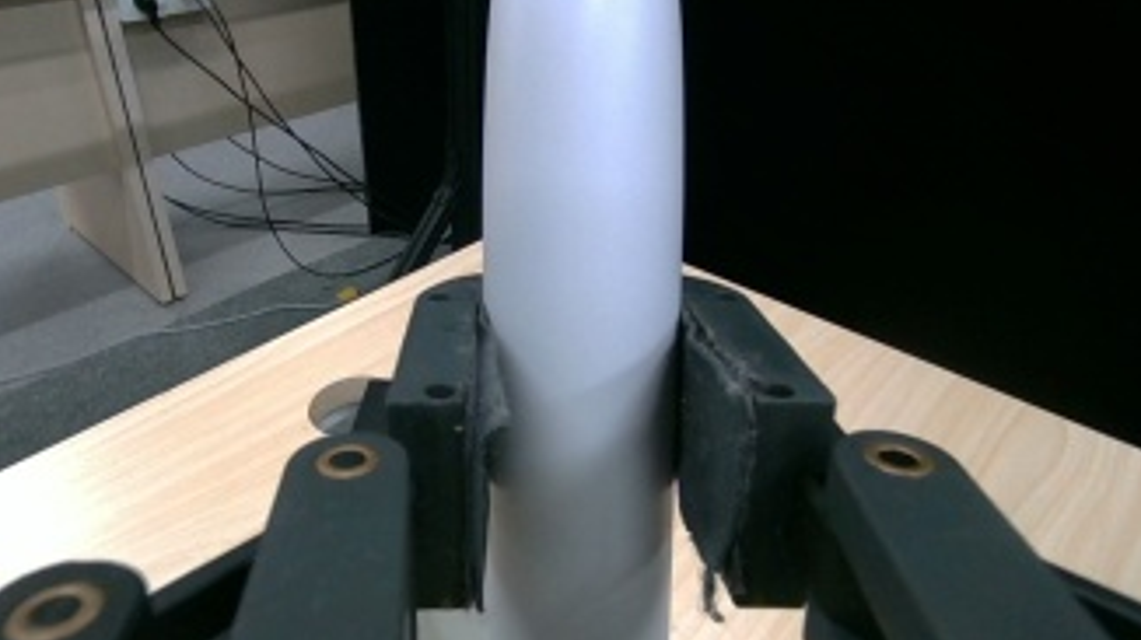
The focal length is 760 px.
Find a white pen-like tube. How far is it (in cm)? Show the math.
Location: (582, 110)
Opposite edges: (484, 283), (677, 283)
Size in the image = 677 - 484 = 193 px
Physical size: about 2.2 cm
Depth = focal length * physical size / size in the image = 760 * 2.2 / 193 = 8.7 cm
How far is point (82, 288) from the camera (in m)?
1.729
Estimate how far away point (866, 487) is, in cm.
6.4
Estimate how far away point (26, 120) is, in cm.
131.2
